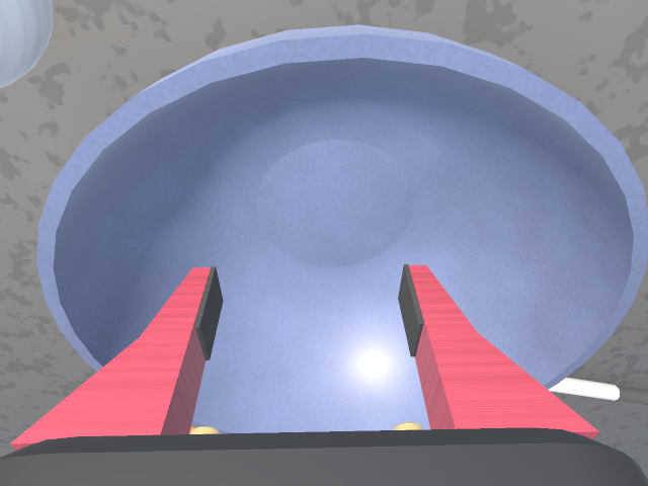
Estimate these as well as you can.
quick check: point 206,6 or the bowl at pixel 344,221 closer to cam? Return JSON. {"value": "point 206,6"}
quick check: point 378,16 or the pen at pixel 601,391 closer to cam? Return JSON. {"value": "point 378,16"}
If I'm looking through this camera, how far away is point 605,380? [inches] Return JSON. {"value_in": 8.5}
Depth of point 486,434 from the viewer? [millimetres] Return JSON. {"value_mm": 64}
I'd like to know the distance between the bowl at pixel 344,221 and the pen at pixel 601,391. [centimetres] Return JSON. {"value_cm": 17.5}
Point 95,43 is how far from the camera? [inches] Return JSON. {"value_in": 4.1}
